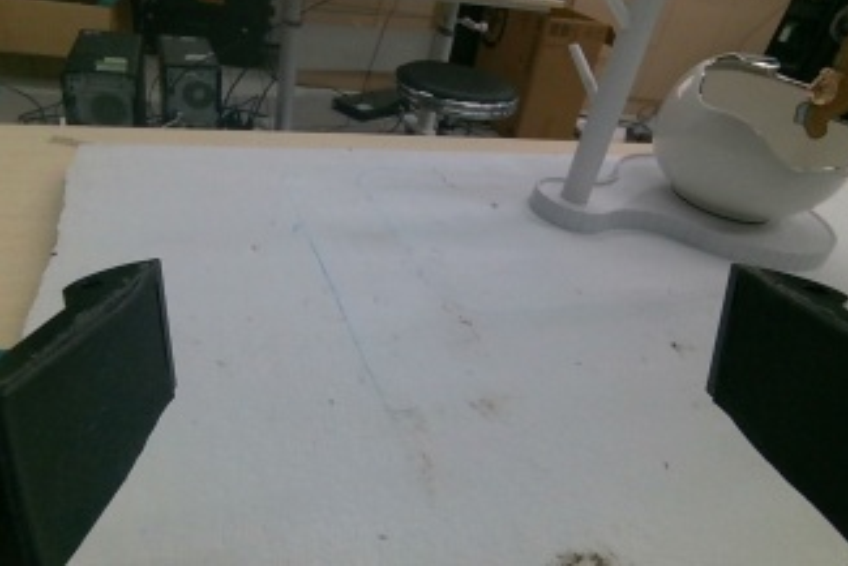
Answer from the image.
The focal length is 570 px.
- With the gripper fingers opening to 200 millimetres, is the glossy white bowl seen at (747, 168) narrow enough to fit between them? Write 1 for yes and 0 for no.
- 1
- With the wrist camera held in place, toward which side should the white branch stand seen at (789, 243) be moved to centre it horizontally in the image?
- Left
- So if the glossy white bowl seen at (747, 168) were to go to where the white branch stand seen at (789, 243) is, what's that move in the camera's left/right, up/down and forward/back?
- 51 millimetres right; 51 millimetres down; 31 millimetres forward
